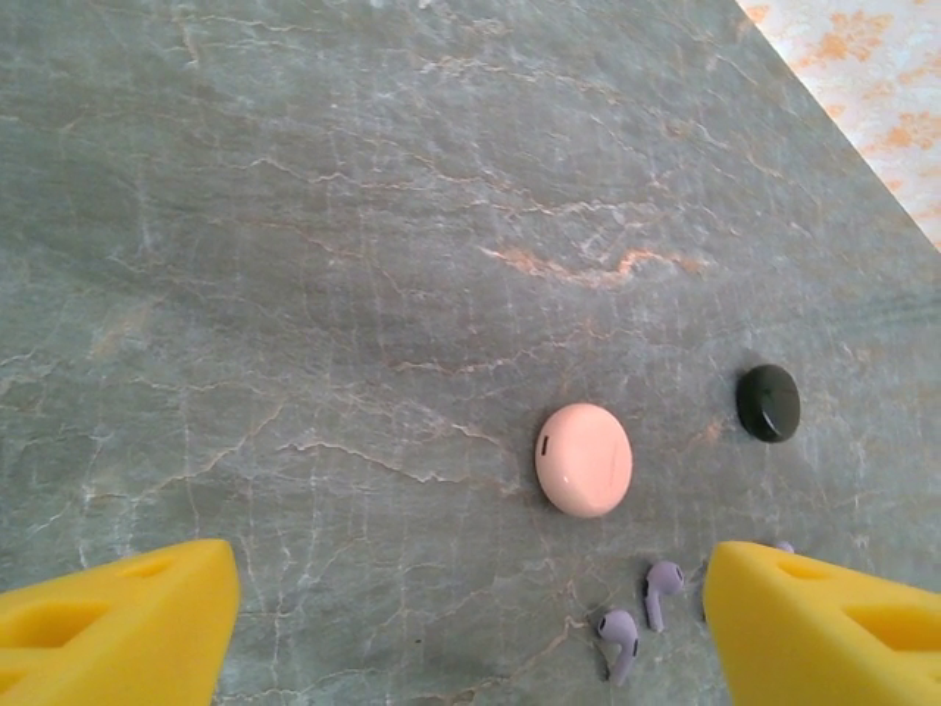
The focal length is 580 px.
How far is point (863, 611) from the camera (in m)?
0.07
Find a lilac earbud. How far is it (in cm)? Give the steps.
Pixel: (615, 628)
Edges: (613, 611), (627, 673)
Size in pixels = sqrt((627 - 613)^2 + (673 - 611)^2) = 64 px
True size ≈ 2.8 cm
Distance from the camera = focal length * true size / size in pixels = 580 * 2.8 / 64 = 25.4 cm
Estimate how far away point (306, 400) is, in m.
0.20
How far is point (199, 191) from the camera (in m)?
0.19
